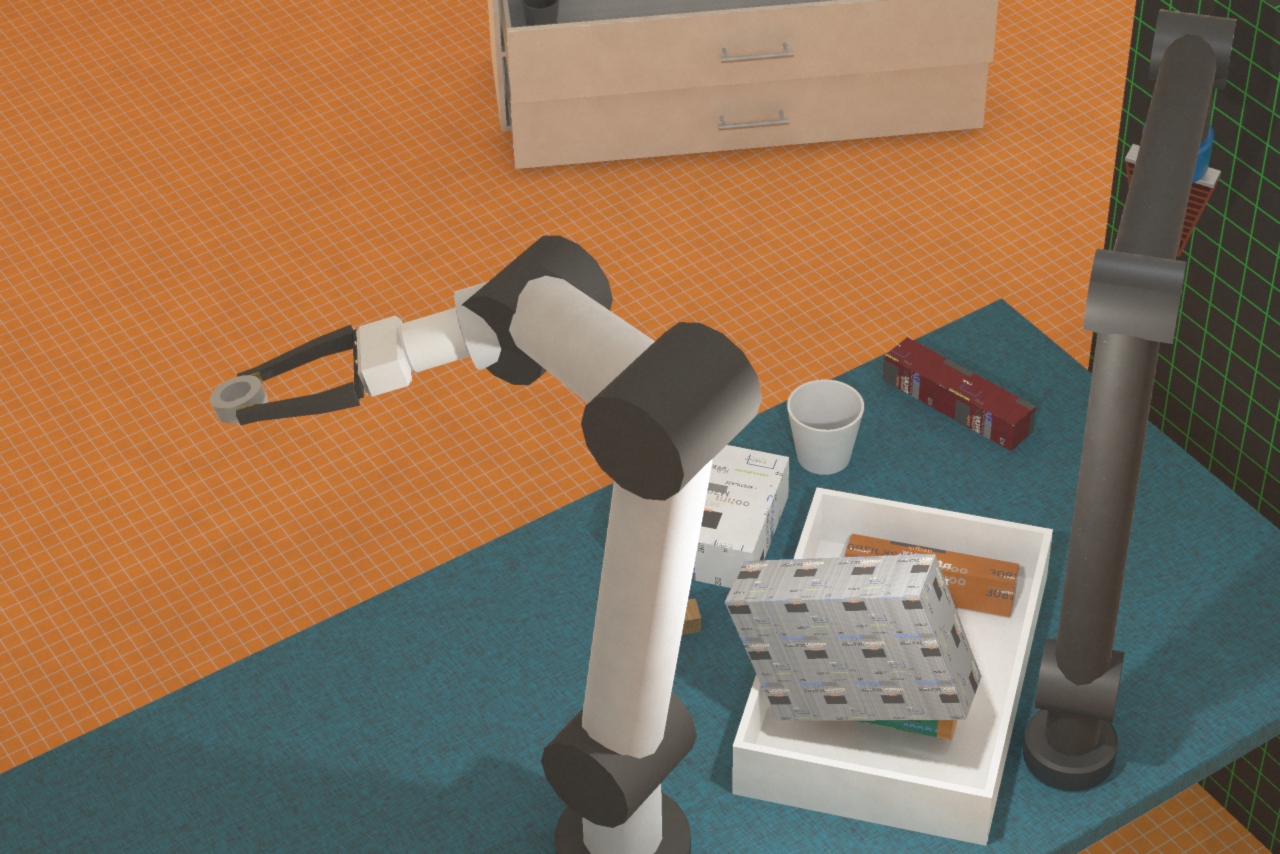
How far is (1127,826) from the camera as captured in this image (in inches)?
140.43

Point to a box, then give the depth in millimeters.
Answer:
(959, 393), 3032 millimeters

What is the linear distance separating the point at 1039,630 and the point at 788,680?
340 mm

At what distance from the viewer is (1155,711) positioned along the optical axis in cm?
273.0

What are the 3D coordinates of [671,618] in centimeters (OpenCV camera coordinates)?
(2.8, 16.8, 229.6)

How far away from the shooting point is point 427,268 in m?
4.467

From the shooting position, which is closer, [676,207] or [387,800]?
[387,800]

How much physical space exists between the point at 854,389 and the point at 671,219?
63.43 inches

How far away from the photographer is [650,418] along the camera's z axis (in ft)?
6.790

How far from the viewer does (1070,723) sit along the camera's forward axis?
2.611 metres

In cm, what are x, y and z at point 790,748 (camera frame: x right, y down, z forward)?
(15.5, 33.1, 269.9)

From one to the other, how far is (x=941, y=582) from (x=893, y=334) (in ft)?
5.940

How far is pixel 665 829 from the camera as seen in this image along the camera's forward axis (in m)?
2.585

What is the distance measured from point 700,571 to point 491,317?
0.509m

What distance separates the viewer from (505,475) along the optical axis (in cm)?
409.3

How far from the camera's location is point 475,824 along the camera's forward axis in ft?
8.657

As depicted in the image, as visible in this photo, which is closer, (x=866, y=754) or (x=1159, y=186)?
(x=1159, y=186)

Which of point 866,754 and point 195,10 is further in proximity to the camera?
point 195,10
